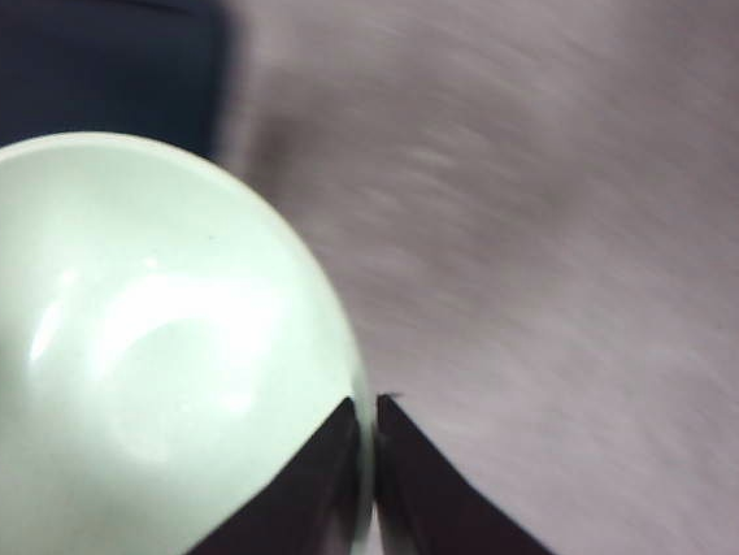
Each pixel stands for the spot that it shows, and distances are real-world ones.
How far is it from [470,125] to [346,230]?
6.7 centimetres

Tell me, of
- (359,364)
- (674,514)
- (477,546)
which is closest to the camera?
(477,546)

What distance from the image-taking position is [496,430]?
0.24 meters

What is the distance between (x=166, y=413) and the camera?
0.16 meters

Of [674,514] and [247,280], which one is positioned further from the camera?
[674,514]

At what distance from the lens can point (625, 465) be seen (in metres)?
0.23

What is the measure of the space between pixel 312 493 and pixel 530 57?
0.666 ft

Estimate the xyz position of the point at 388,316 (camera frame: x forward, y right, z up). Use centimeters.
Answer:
(24.5, 0.8, -1.6)

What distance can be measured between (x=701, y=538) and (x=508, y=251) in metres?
0.13

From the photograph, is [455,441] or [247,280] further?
[455,441]

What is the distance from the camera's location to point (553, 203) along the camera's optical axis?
0.764ft

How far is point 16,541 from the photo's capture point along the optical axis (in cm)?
14.2

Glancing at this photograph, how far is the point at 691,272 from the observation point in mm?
225

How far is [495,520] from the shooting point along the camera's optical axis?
7.8 cm

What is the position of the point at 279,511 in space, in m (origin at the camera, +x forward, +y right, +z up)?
(0.080, -0.012, -0.032)

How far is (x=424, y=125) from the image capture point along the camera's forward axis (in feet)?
0.79

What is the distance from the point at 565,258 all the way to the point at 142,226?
159 millimetres

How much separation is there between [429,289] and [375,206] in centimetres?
4.1

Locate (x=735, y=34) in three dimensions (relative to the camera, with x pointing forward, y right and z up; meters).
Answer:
(0.220, 0.137, 0.091)

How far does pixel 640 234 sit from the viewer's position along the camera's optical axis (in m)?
0.23

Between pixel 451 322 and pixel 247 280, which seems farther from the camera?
pixel 451 322

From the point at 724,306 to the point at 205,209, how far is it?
7.63 inches

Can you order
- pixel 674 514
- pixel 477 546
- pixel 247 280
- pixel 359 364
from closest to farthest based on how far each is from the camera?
1. pixel 477 546
2. pixel 359 364
3. pixel 247 280
4. pixel 674 514
